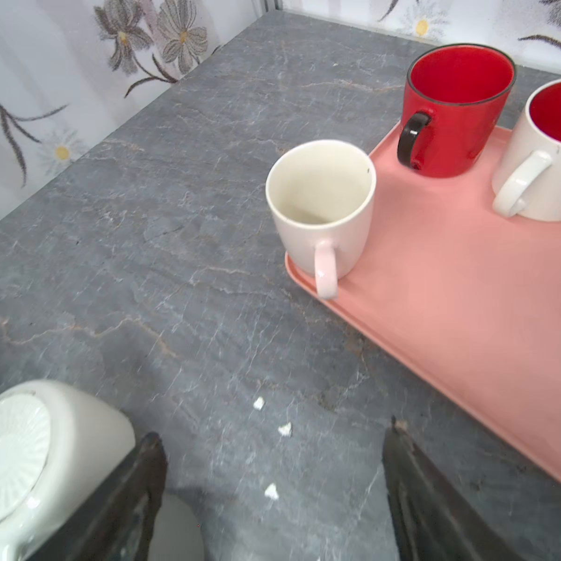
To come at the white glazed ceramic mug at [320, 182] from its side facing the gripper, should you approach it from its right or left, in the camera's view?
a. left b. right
a
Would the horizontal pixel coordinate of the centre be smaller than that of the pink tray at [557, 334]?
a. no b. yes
b
